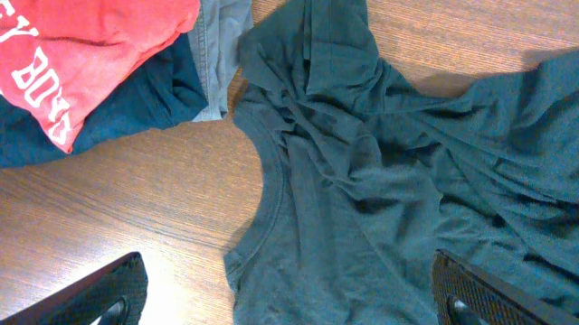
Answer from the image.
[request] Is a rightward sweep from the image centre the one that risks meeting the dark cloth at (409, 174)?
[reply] yes
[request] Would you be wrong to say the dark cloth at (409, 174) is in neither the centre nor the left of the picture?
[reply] no
